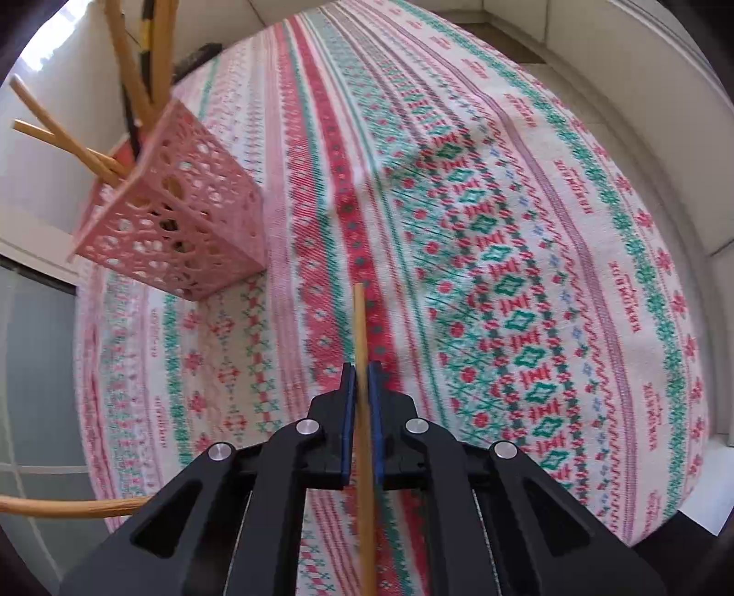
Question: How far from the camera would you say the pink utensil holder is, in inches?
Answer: 4.0 in

